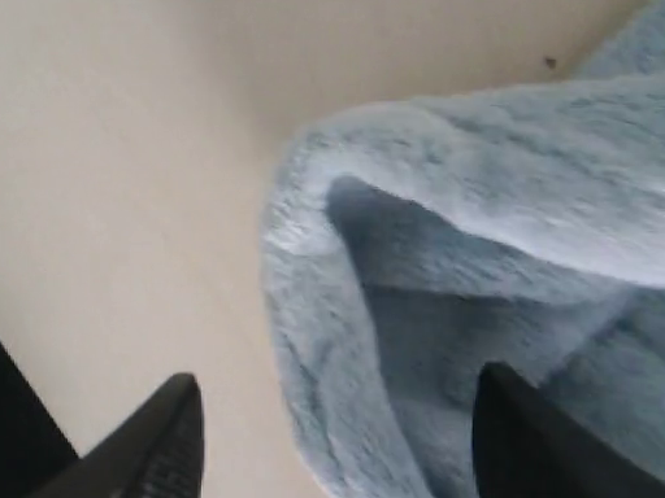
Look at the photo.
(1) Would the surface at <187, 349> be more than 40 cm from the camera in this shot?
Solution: No.
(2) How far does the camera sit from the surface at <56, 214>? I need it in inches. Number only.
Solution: 7.9
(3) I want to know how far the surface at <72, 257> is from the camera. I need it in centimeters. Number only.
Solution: 20.5
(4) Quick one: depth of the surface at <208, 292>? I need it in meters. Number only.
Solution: 0.202
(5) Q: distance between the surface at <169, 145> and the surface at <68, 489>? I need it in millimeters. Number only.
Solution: 121
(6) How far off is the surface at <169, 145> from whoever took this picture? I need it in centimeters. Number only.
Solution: 18.5
